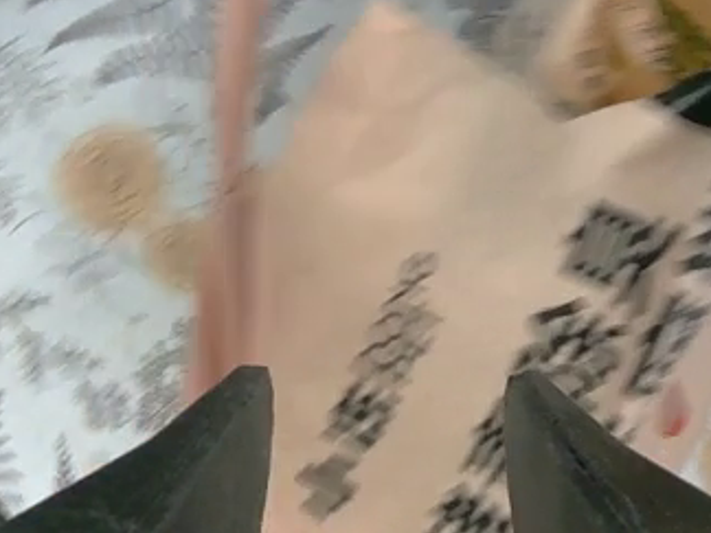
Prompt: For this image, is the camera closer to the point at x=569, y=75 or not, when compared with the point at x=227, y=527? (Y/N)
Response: N

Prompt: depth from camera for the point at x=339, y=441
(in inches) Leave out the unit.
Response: 9.1

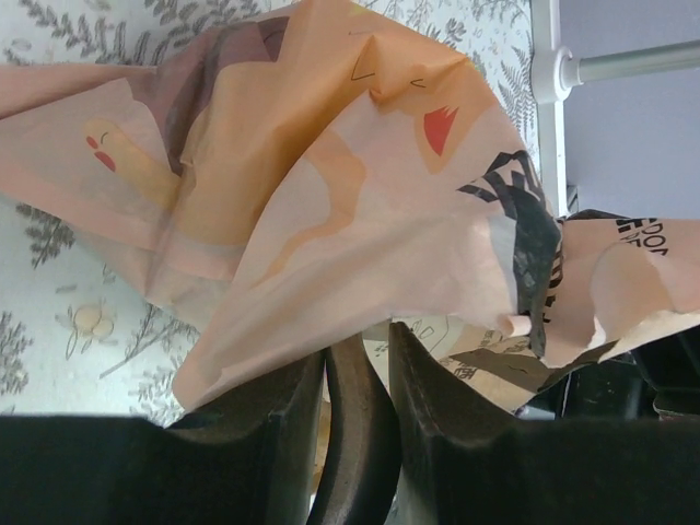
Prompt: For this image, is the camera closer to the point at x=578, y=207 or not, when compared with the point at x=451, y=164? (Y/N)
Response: N

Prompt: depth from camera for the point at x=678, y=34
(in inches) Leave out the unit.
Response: 19.4

